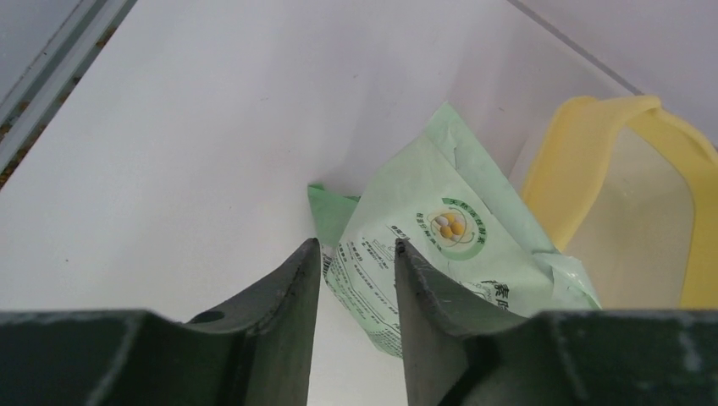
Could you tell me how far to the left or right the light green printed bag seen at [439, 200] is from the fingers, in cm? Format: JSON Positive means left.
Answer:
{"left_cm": -5}
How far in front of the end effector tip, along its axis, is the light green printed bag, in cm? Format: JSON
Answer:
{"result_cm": 7}
